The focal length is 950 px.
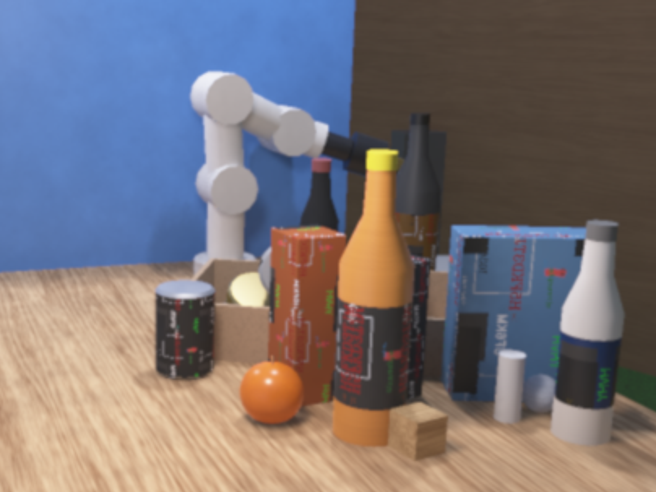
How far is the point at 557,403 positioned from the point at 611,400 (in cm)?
5.3

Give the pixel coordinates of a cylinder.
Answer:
(509,387)

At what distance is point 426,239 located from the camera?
1.496m

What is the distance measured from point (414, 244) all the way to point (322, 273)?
447mm

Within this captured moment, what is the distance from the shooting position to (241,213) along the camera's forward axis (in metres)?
1.631

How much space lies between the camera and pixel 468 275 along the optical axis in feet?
3.630

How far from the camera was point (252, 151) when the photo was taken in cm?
177.9

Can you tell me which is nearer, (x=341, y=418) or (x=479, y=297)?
(x=341, y=418)

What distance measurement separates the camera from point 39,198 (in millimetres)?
1632

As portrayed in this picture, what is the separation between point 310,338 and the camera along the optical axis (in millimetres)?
1080

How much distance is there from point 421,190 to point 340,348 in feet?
1.749

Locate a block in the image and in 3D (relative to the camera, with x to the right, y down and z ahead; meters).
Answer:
(418, 431), at (0.089, 0.184, 0.962)

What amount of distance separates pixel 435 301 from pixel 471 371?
328mm

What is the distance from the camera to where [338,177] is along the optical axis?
73.35 inches

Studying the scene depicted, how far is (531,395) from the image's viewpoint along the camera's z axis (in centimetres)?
110.0

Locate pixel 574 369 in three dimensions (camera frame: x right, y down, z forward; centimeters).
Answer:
(25.3, 12.8, 102.4)

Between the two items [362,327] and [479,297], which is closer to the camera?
[362,327]

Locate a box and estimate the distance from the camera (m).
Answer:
(306, 306), 1.068 m

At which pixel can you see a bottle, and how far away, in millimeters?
(590, 345), 1011 millimeters

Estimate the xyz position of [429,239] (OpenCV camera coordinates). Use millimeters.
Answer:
(155, -10, 1500)
